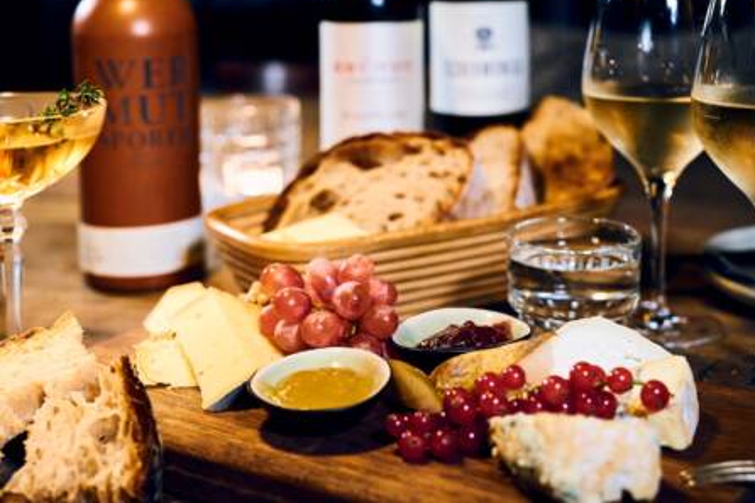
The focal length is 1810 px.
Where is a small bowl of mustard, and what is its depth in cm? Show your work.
Location: (322, 381)
Edge pixels: (251, 388), (390, 375)
Span in the image = √((390 − 251)² + (388 − 375)²) = 140 px
Actual span ≈ 6.9 cm
Distance from the camera = focal length × actual span / span in the image = 1810 × 6.9 / 140 = 89.2 cm
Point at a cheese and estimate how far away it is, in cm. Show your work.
Location: (589, 349)
Edge pixels: (518, 363), (666, 349)
Span in the image = √((666 − 518)² + (363 − 349)²) = 149 px
Actual span ≈ 7.3 cm
Distance from the camera = focal length × actual span / span in the image = 1810 × 7.3 / 149 = 88.7 cm
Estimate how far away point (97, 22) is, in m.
1.15
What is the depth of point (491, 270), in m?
1.12
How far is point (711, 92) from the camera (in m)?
0.96
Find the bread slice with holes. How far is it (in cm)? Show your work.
Location: (380, 182)
Edge pixels: (276, 200), (471, 166)
Span in the image = √((471 − 276)² + (200 − 166)²) = 198 px
Actual span ≈ 13.0 cm
Distance from the camera = focal length × actual span / span in the image = 1810 × 13.0 / 198 = 118.8 cm
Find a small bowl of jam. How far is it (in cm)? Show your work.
Location: (454, 334)
Edge pixels: (393, 342), (529, 326)
Span in the image = √((529 − 393)² + (342 − 326)²) = 137 px
Actual span ≈ 7.3 cm
Distance from the camera = focal length × actual span / span in the image = 1810 × 7.3 / 137 = 96.4 cm
